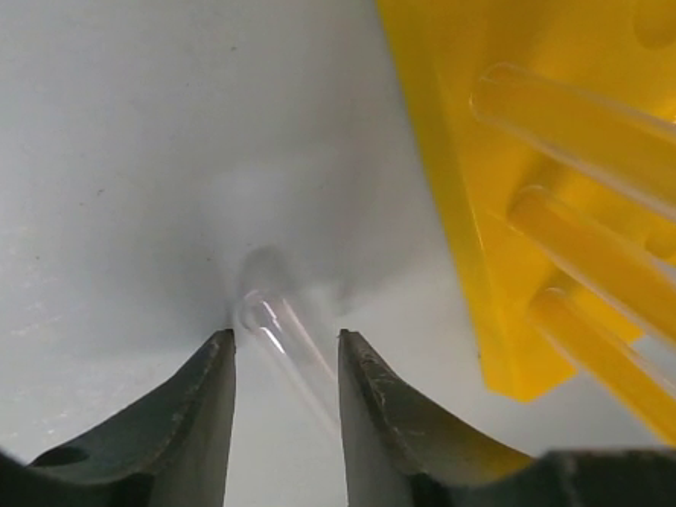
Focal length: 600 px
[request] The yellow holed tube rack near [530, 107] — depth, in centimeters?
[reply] 11.6
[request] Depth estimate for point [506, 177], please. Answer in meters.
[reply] 0.139
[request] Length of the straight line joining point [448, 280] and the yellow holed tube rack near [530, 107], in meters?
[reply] 0.061
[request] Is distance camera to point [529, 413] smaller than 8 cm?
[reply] no
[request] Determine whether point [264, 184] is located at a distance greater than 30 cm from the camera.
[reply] no
